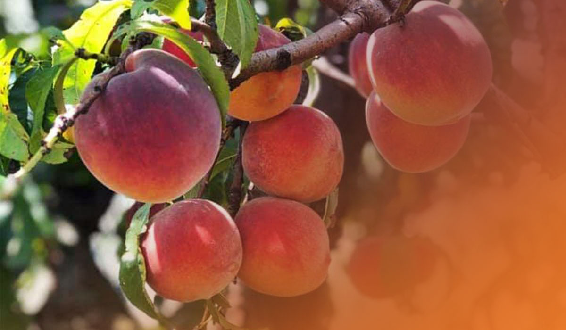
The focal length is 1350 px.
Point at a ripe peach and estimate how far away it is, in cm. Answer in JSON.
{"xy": [150, 128], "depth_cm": 70.9}
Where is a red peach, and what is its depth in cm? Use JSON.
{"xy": [191, 250], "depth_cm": 81.3}
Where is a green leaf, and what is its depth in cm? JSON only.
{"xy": [136, 265], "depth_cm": 81.1}
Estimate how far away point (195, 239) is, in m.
0.813
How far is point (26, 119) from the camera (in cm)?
79.2
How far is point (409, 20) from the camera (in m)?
0.850
